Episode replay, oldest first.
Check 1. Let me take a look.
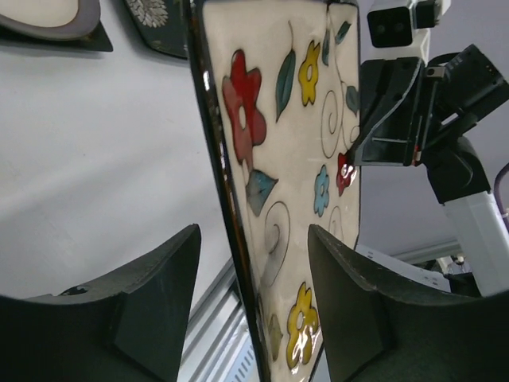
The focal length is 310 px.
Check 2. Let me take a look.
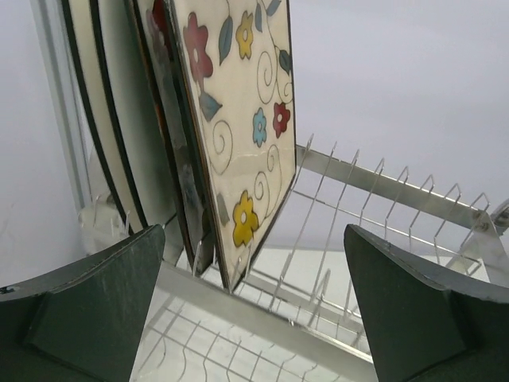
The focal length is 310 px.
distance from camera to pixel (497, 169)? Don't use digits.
Twenty-seven inches.
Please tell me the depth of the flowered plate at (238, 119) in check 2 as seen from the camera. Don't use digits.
Ten inches.
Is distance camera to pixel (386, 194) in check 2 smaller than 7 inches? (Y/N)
N.
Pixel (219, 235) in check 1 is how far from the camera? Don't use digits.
Twenty-two inches.
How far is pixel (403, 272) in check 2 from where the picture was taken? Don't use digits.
Four inches.
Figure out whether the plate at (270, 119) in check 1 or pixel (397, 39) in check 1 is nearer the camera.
The plate at (270, 119) in check 1.
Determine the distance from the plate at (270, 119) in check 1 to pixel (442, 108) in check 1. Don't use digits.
Twelve inches.
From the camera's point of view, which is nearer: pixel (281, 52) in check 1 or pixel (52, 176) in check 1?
Pixel (281, 52) in check 1.
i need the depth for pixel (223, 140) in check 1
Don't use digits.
Four inches.
